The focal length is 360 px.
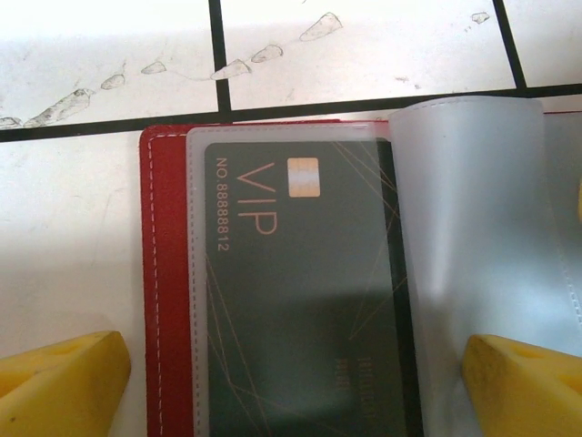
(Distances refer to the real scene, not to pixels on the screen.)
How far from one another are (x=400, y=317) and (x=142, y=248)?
70 millimetres

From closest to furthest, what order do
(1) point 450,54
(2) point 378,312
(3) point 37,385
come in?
(3) point 37,385 → (2) point 378,312 → (1) point 450,54

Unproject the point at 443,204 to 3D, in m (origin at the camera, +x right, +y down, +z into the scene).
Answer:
(0.040, -0.004, 0.094)

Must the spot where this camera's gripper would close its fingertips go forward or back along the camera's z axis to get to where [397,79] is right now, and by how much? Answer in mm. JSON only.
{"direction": "forward", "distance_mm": 24}

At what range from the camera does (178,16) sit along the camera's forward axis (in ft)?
0.382

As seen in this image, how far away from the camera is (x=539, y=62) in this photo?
12.3 centimetres

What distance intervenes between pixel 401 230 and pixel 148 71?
9.0cm

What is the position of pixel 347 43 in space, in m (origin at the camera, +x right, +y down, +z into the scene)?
(0.019, -0.059, 0.119)

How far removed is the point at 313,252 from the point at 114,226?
5.7 cm

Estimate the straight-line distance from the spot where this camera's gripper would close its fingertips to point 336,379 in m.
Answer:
0.012

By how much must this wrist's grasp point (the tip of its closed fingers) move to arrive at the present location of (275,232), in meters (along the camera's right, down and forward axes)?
(-0.005, -0.031, 0.002)

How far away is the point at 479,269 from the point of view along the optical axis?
9.4 cm

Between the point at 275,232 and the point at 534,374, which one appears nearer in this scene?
the point at 534,374

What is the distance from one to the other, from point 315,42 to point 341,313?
0.087 meters

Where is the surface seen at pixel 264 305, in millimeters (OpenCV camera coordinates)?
(-6, 22, 92)

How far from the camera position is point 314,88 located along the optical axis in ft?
0.377

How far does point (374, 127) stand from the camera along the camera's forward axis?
0.340 feet

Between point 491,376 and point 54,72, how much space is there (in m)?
0.147

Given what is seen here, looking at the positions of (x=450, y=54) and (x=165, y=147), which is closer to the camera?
(x=165, y=147)

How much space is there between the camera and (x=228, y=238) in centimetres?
9.5

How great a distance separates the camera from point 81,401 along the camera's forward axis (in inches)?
2.99

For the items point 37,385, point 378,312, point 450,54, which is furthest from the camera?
point 450,54

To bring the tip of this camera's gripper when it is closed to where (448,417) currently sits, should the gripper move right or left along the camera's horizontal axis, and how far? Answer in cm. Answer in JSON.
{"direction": "right", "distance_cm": 3.8}

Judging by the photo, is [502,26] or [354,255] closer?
[354,255]

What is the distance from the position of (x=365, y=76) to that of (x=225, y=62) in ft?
0.149

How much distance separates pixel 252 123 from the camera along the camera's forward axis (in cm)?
11.1

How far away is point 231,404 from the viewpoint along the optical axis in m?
0.088
